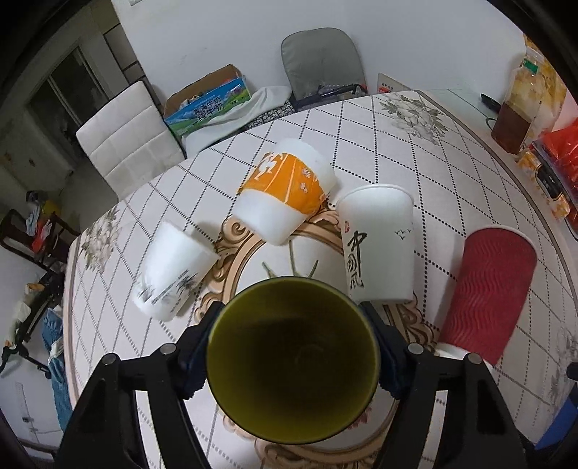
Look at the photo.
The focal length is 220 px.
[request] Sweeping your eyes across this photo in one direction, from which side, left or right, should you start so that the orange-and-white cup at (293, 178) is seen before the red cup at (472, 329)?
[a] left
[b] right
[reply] a
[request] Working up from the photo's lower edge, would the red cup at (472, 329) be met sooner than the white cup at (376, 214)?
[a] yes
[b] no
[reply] a
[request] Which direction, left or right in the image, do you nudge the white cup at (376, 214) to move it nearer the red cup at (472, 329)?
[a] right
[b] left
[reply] a
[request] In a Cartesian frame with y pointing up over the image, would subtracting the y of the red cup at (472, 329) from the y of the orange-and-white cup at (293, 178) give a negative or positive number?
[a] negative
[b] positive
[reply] b
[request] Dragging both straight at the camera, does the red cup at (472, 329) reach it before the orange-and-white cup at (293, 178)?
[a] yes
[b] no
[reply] a
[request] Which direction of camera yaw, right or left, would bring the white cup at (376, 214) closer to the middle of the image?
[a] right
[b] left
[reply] a
